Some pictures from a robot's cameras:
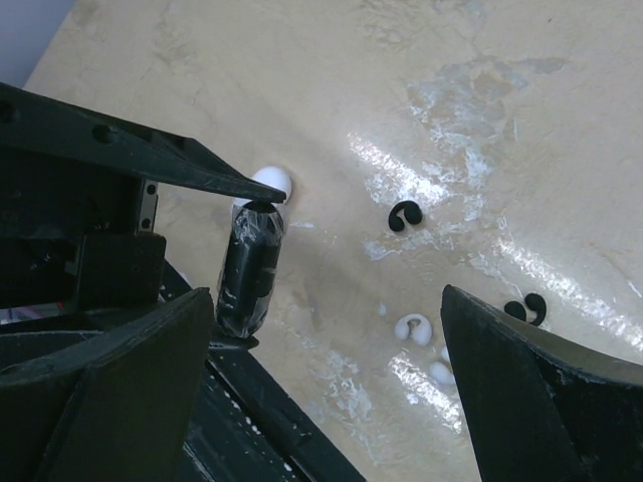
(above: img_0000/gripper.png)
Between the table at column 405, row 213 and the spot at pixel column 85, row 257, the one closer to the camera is the spot at pixel column 85, row 257.
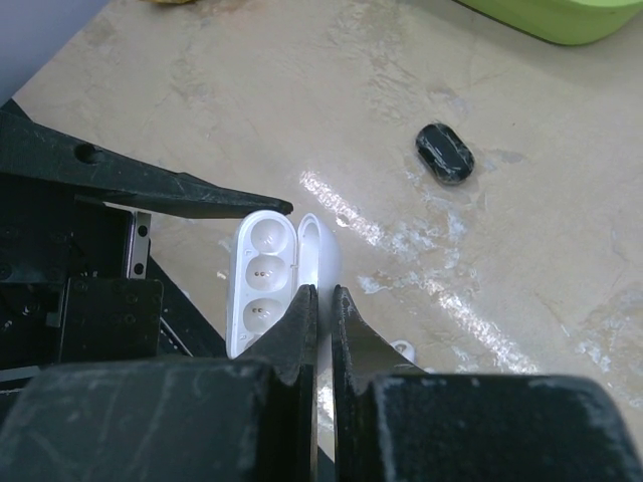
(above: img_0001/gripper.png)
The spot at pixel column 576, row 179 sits 37.2 centimetres from the camera.
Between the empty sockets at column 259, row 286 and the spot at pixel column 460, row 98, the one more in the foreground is the empty sockets at column 259, row 286.
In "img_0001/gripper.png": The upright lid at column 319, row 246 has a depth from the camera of 16.3 centimetres.
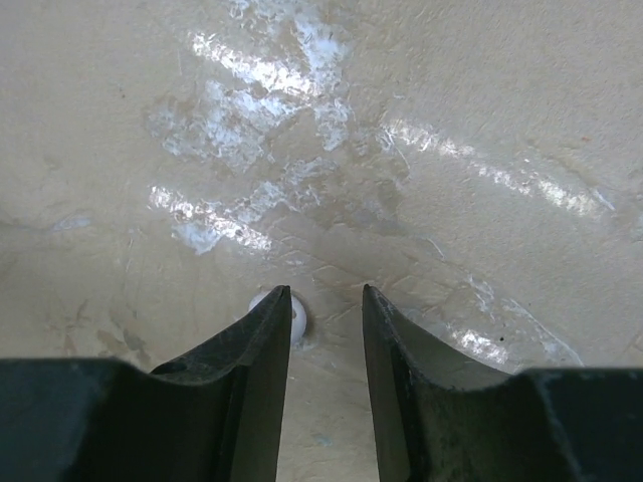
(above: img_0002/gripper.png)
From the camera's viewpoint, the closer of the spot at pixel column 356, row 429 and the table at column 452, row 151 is the table at column 452, row 151.
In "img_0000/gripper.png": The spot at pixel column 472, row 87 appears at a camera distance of 31.0 centimetres.
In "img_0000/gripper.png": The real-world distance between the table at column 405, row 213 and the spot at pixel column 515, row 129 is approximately 10.3 centimetres.
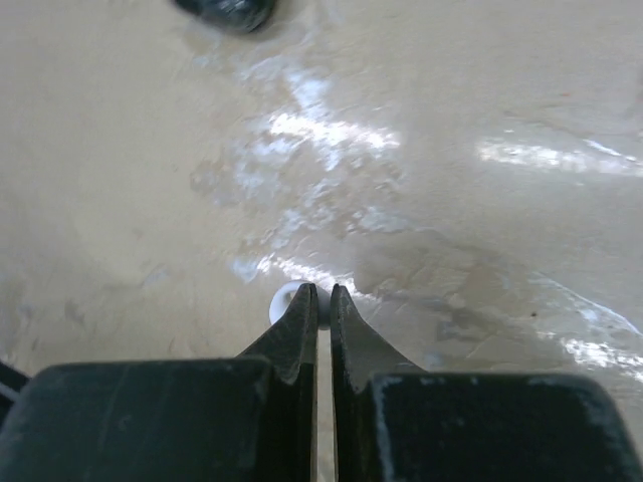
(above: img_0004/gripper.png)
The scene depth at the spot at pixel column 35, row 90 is 28.7 centimetres.
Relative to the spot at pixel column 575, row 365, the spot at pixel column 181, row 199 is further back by 7.9 centimetres.
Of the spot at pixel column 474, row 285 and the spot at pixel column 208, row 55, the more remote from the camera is the spot at pixel column 208, row 55.
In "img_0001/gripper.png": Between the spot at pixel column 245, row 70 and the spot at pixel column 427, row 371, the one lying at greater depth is the spot at pixel column 245, row 70.
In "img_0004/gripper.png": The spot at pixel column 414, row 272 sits 18.2 centimetres from the camera.
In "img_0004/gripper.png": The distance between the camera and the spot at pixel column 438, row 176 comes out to 17.4 centimetres.
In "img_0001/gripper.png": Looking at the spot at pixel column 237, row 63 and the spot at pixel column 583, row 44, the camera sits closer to the spot at pixel column 583, row 44.
